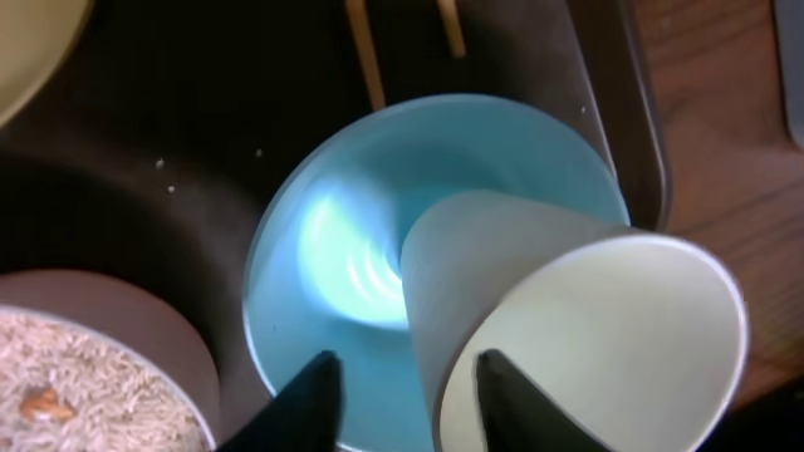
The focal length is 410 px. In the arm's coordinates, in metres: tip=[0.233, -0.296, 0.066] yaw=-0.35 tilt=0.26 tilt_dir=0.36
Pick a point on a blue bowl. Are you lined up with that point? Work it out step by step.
Blue bowl: at (328, 251)
Going straight down, the gripper lands at: (370, 271)
Gap right in the image ≈ -0.015 m
Gap up in the image ≈ 0.009 m
Image right, in the arm's axes = (cos(yaw), sin(yaw)) = (cos(-0.35), sin(-0.35)) = (0.939, -0.343)
Image up, in the arm's axes = (-sin(yaw), cos(yaw)) = (0.343, 0.939)
Move = gap right × image right + gap up × image up = -0.015 × (0.939, -0.343) + 0.009 × (0.343, 0.939) = (-0.011, 0.014) m
Goal = tip + move = (0.233, -0.296) + (-0.011, 0.014) = (0.222, -0.282) m
Length of the move = √((-0.011)² + 0.014²) = 0.018 m
Lined up (within 0.02 m)? 0.018 < 0.02, so yes
